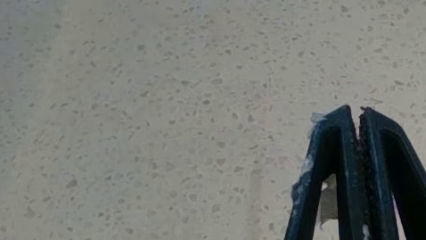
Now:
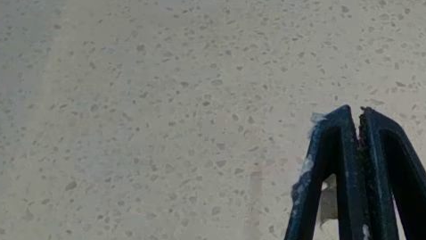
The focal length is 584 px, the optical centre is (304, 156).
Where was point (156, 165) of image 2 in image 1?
[156, 163]
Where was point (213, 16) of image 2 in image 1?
[213, 16]
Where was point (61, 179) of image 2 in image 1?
[62, 177]
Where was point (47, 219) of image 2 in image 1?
[48, 217]
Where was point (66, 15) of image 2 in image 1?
[67, 15]
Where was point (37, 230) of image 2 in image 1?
[38, 228]
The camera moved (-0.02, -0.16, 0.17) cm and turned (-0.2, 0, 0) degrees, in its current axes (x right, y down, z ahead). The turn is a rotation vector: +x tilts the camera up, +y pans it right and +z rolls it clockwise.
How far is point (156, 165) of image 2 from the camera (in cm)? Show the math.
Same point in image 1: (156, 163)
Lens distortion: small
Corrected for the turn = (156, 163) rotated by (0.2, 0, 0) degrees = (156, 161)
Parallax in y = 161 - 165 = -4 px, too small to triangulate
Depth by eye ≈ 27.5 cm
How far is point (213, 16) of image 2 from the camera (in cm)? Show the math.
Same point in image 1: (213, 16)
Lens distortion: small
Corrected for the turn = (213, 16) rotated by (0.2, 0, 0) degrees = (213, 14)
Parallax in y = 14 - 16 = -2 px, too small to triangulate
Depth by eye ≈ 32.8 cm
